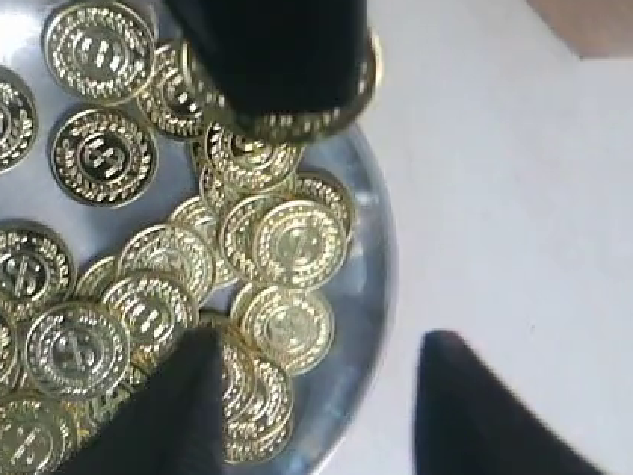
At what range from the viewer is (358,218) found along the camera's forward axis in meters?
0.269

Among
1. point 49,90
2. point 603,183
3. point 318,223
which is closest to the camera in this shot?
point 49,90

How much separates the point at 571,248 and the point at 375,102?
102mm

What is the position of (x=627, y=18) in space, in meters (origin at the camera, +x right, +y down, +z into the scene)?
(0.101, -0.071, 0.237)

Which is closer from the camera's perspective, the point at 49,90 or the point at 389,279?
the point at 49,90

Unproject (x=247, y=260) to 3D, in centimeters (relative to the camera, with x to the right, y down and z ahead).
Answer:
(-2.4, 0.8, 26.3)

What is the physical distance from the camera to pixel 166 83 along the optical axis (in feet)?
0.805

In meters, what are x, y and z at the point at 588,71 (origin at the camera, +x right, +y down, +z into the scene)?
(0.107, -0.065, 0.290)

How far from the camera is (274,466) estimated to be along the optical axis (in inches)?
10.85

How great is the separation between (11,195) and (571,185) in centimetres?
20.7

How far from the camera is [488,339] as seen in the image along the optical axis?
29.7cm

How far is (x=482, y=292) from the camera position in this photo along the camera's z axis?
0.293 m

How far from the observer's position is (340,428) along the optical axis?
27.9cm

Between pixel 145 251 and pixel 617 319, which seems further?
pixel 617 319

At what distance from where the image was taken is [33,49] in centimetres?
23.3

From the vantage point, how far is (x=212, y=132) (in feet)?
0.824

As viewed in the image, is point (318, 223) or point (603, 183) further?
point (603, 183)

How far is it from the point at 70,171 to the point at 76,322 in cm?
5.0

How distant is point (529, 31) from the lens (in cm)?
28.0

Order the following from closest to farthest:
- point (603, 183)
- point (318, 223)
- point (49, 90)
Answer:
point (49, 90), point (318, 223), point (603, 183)

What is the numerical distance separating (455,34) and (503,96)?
0.031m

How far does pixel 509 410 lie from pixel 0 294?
0.646ft

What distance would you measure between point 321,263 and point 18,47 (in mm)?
123
